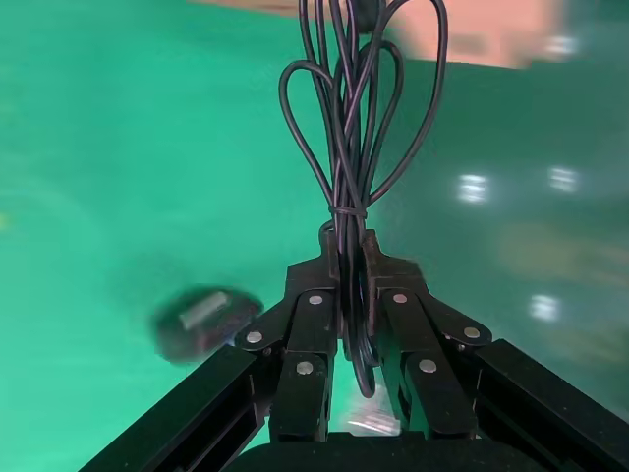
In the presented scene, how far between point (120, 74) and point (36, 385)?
260 mm

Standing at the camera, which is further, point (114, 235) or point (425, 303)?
point (114, 235)

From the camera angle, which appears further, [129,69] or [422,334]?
[129,69]

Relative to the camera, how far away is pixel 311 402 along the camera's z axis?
81mm

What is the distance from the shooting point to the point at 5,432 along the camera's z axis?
13.00 inches

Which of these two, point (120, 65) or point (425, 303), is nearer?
point (425, 303)

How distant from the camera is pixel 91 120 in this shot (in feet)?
1.137

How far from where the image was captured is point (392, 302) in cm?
11.3

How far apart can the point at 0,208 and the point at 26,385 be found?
0.139 meters

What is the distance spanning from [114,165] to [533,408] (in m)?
0.359

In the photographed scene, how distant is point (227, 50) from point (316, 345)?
353 mm

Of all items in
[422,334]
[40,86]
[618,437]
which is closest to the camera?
[618,437]

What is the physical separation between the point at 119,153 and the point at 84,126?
3.3 centimetres

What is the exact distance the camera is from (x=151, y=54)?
36.2cm

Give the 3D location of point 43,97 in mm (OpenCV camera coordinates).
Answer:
(-204, -104, 325)

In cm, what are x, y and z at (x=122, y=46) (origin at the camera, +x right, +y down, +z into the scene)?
(-15.6, -15.4, 35.1)

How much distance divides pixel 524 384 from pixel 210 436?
0.063 metres

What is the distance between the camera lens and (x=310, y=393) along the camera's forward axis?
83mm

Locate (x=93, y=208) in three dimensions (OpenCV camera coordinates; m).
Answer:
(-0.181, -0.022, 0.353)

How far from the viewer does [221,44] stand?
1.250ft

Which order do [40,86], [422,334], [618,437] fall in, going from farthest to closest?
[40,86] > [422,334] > [618,437]

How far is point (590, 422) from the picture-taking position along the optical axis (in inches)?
2.95

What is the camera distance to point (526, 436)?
0.086 meters
